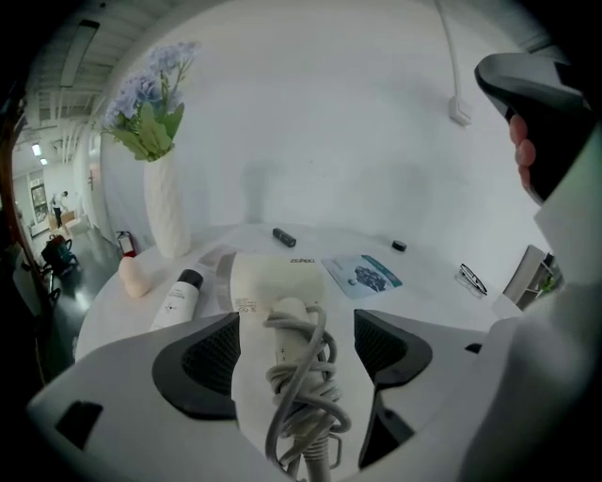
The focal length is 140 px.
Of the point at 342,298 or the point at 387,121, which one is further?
the point at 387,121

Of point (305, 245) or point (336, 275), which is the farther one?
point (305, 245)

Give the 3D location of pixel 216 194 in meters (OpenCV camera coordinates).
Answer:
(-0.358, -0.205, 0.546)

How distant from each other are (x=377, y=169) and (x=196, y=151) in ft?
2.412

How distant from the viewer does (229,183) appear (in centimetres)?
51.8

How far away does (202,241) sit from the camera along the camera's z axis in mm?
353

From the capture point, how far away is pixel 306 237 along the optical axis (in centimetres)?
41.7

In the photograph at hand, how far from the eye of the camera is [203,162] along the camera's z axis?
496 mm

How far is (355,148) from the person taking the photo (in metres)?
0.394

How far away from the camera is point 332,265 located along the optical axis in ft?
0.962

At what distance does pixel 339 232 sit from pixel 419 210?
32.4 cm

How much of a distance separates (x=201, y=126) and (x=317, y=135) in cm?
49.3

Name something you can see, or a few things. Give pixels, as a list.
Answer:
- hair dryer (281, 298)
- cord (303, 380)
- barrel (267, 273)

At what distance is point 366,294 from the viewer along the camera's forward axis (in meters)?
0.224

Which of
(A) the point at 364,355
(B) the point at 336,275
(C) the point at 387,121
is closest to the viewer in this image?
(A) the point at 364,355

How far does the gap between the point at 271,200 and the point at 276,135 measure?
0.234 meters

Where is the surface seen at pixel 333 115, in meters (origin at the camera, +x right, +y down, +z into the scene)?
(0.108, -0.407, 0.361)

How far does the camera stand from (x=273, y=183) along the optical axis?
49.1cm
